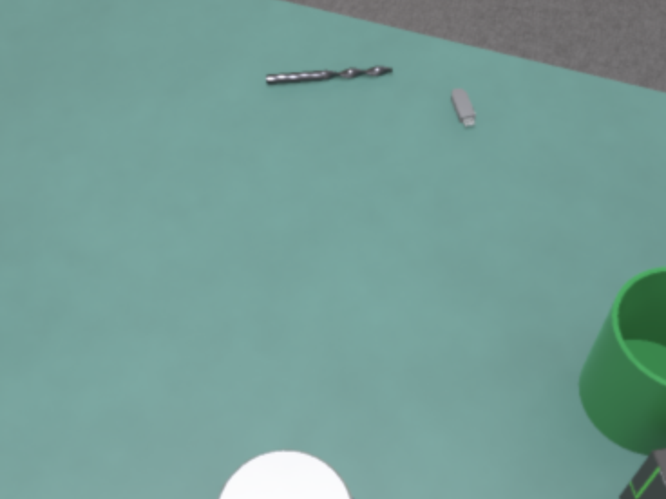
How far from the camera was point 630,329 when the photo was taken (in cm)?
60.4

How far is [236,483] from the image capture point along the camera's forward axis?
0.462 m

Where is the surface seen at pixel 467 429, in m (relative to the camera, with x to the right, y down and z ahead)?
(0.084, 0.112, 0.584)

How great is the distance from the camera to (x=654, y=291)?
566mm

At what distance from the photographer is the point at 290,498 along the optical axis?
0.458m

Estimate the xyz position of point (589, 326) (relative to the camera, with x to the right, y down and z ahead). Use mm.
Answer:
(171, 51, 626)

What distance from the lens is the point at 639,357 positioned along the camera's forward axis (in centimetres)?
60.9

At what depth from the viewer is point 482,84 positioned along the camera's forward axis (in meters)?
0.753

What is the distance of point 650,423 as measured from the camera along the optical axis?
543 millimetres

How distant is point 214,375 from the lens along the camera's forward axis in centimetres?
60.4

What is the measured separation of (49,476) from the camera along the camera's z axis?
1.851 feet
